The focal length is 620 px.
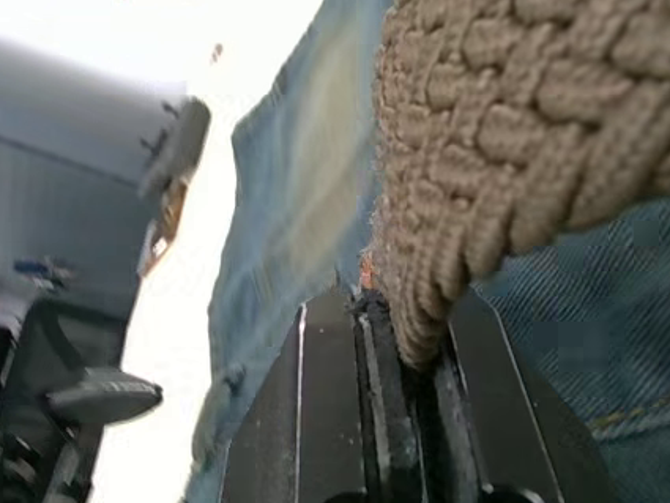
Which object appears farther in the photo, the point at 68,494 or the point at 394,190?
the point at 68,494

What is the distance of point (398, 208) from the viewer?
7.3cm

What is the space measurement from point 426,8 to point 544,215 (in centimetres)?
3.2

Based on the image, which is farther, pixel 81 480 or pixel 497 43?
pixel 81 480

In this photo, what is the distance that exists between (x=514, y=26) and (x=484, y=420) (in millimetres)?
39

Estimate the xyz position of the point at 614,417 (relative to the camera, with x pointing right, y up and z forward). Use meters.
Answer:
(0.060, -0.036, 0.130)

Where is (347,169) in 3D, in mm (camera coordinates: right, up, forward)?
(7, 45, 340)

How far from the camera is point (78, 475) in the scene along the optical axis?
0.813 feet

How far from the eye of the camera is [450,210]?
64 millimetres

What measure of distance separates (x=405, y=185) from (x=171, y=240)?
77.5cm

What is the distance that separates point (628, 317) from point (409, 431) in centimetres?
8.9

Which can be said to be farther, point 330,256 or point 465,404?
point 330,256

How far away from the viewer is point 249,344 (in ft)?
1.327

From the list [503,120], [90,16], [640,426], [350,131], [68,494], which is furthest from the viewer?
[90,16]

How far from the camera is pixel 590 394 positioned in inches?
5.39

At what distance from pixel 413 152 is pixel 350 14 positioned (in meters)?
0.369

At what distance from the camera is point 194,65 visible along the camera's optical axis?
0.874 m

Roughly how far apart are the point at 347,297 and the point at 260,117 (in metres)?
0.475

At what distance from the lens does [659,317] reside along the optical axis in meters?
0.126

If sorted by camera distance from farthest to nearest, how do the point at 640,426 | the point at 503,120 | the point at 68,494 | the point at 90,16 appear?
the point at 90,16
the point at 68,494
the point at 640,426
the point at 503,120

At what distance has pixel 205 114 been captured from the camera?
792 mm

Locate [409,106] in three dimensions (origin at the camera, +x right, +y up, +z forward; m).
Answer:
(0.009, 0.017, 0.074)

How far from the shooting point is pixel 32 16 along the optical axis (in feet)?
2.805
